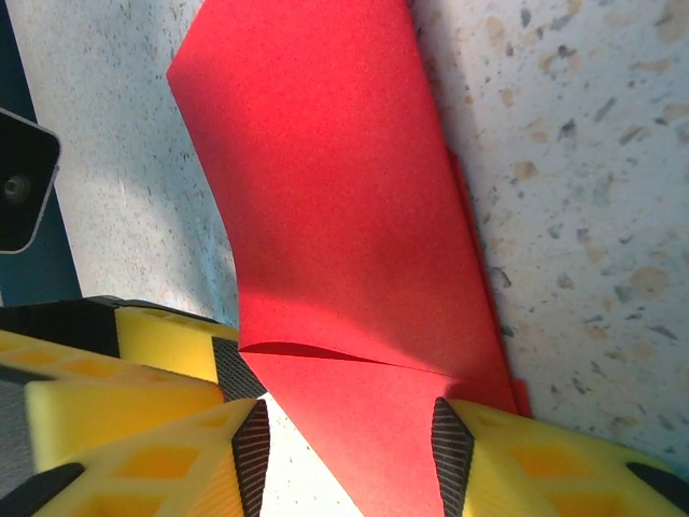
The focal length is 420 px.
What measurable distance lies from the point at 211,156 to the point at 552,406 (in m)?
0.122

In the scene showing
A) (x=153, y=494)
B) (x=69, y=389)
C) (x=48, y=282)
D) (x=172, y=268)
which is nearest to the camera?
(x=153, y=494)

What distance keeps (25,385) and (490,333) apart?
89mm

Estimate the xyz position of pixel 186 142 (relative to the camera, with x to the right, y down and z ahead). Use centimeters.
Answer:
(-6.6, -5.0, 17.4)

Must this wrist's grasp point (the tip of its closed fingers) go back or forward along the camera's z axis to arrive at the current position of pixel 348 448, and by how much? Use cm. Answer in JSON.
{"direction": "forward", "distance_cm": 3.4}

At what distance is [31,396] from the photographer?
79mm

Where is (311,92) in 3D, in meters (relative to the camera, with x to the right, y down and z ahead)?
(-0.008, -0.040, 0.098)

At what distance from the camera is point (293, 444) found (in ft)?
0.538

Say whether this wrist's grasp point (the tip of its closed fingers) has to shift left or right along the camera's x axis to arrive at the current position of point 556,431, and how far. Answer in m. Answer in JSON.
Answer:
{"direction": "right", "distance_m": 0.035}

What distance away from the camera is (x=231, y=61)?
0.386 ft

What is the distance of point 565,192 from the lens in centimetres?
6.5

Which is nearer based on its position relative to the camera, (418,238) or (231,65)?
(418,238)

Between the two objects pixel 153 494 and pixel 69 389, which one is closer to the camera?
pixel 153 494

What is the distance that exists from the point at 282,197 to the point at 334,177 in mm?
23

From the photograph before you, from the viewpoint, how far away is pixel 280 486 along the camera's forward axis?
0.605 ft

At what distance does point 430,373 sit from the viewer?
0.307 ft

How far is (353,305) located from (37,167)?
0.118 meters

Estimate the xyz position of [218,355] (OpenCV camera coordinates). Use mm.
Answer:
(-45, 33, 149)

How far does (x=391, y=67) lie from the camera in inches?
3.18

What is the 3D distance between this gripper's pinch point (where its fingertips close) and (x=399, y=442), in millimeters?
22

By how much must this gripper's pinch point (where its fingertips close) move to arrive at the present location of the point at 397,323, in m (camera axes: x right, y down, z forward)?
(0.010, -0.021, 0.004)

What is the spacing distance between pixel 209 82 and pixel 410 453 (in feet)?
0.400

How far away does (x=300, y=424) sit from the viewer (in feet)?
0.454

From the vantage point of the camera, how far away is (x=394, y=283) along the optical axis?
0.094 meters

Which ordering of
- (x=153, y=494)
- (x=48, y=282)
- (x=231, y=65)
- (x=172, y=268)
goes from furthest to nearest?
1. (x=48, y=282)
2. (x=172, y=268)
3. (x=231, y=65)
4. (x=153, y=494)

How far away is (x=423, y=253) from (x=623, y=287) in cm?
3.6

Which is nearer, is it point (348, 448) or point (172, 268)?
point (348, 448)
